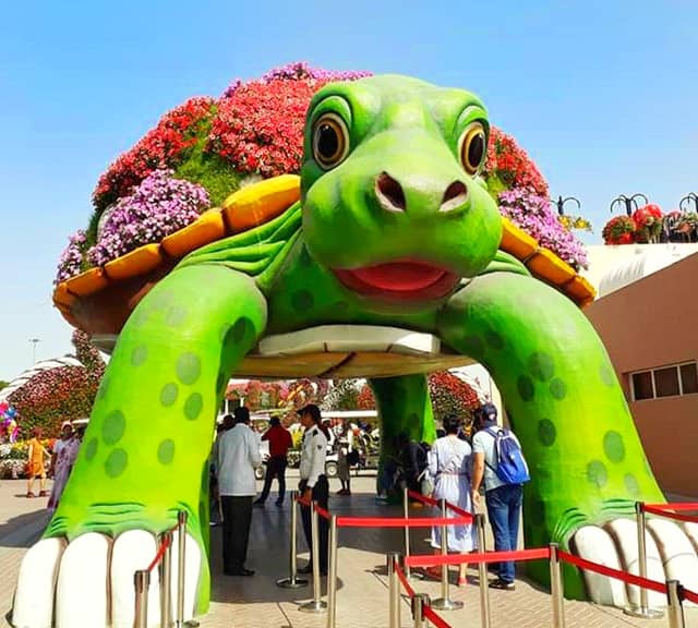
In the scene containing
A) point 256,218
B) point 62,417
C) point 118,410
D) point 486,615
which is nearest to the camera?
point 486,615

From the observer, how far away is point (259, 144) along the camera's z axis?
6.56 metres

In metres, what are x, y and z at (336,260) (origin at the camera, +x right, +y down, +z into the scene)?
(-0.07, -0.29, 4.02)

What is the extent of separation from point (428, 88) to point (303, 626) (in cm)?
351

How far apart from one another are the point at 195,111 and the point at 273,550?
14.1 feet

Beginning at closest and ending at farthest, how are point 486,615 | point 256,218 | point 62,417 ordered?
point 486,615, point 256,218, point 62,417

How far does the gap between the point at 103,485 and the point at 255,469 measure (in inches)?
63.7

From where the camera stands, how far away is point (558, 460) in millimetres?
5180

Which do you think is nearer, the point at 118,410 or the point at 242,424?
the point at 118,410

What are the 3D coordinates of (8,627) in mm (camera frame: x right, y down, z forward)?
(-2058, 1894, 4473)

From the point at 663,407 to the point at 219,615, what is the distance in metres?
10.4

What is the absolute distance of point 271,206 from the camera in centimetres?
594

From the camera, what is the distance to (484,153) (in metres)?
4.86

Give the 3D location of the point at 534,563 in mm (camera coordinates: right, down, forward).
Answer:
(1399, 1874, 5570)

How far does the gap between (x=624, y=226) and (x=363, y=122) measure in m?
33.1

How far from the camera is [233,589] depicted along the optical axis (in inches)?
216

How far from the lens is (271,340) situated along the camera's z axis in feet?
19.6

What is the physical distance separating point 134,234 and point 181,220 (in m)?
0.41

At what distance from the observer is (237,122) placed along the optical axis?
261 inches

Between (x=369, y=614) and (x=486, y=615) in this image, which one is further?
(x=369, y=614)

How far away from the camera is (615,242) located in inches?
1385

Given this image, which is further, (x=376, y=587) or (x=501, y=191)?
(x=501, y=191)

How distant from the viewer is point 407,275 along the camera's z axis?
4.04 metres
